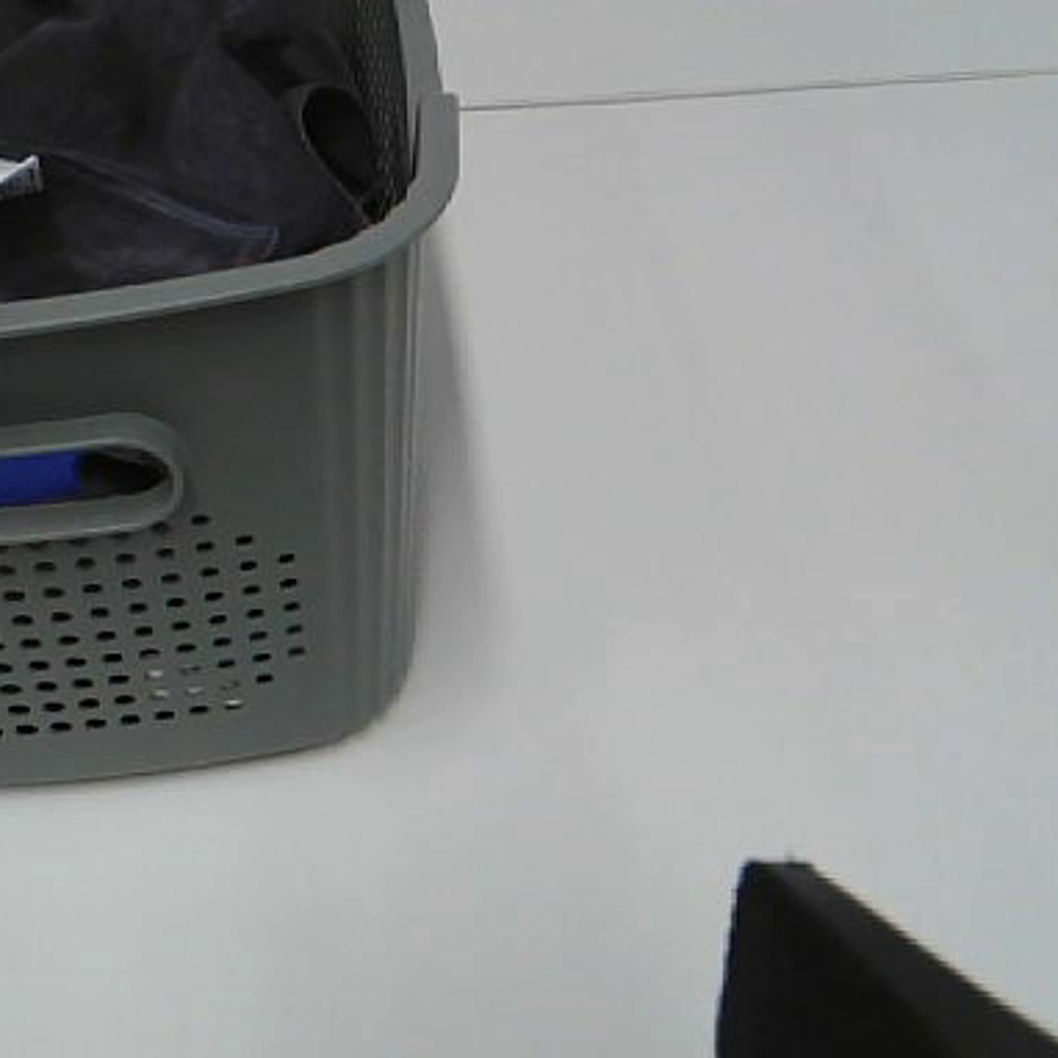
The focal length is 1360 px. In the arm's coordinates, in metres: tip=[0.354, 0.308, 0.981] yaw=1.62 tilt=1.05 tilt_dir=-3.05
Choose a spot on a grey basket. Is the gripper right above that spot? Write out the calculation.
Grey basket: pixel (12, 624)
Going straight down, the gripper lands: below the image
Error right in the image ≈ -0.094 m
Error up in the image ≈ 0.179 m
Image right, in the arm's axes = (cos(yaw), sin(yaw)) = (cos(1.62), sin(1.62)) = (-0.049, 0.999)
Image up, in the arm's axes = (-sin(yaw), cos(yaw)) = (-0.999, -0.049)
Move = error right × image right + error up × image up = -0.094 × (-0.049, 0.999) + 0.179 × (-0.999, -0.049) = (-0.174, -0.103) m
Goal = tip + move = (0.354, 0.308) + (-0.174, -0.103) = (0.180, 0.205) m
Length of the move = √((-0.174)² + (-0.103)²) = 0.202 m
Lined up (within 0.02 m)? 0.202 ≥ 0.02, so no
